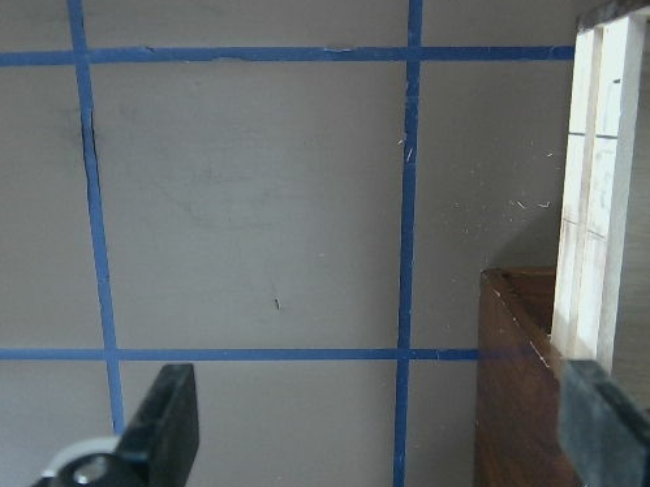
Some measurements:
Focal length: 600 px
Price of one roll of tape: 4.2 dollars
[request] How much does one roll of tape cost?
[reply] 4.2 dollars
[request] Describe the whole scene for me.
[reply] The view shows a grey surface divided by blue lines, with a few small scraps scattered on it. On the right are a reddish-brown wooden object and a pale piece with long strips. Dark, blurry gripper parts show at the bottom left and bottom right.
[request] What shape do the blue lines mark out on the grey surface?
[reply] They mark out rectangles in a grid.
[request] camera distance: the surface at x=352, y=317 less than the spot at x=598, y=194? (yes/no)
[reply] no
[request] Checking: how far is the surface at x=293, y=370 from my camera right now? Tell me briefly.
[reply] It's 19.5 inches away.
[request] Estimate how far the spot at x=598, y=194 lies from the surface at x=364, y=232 in the physical scene. Tell me briefly.
[reply] 7.5 inches or so.
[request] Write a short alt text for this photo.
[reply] A grey surface marked with blue lines, with a dark brown wooden object and a pale slatted piece at the right.
